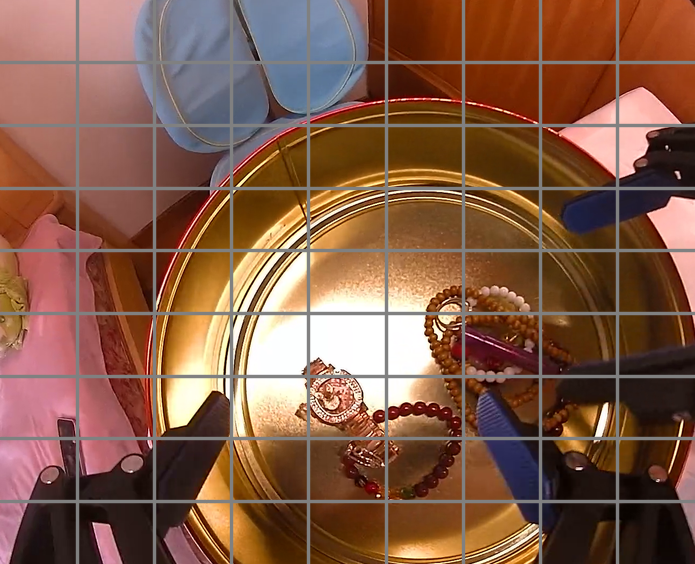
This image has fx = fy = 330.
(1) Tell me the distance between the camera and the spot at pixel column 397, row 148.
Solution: 19.1cm
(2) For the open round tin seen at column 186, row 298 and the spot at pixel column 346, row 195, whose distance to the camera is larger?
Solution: The spot at pixel column 346, row 195
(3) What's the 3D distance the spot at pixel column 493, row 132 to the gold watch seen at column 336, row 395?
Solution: 17.4cm
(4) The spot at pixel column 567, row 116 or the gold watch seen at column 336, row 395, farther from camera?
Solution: The spot at pixel column 567, row 116
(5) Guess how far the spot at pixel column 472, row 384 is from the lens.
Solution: 16.5cm
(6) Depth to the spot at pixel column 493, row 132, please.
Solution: 16.3cm
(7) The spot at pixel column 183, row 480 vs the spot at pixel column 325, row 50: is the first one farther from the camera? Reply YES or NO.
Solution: NO
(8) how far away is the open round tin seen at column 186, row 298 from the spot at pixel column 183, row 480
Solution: 9.3cm
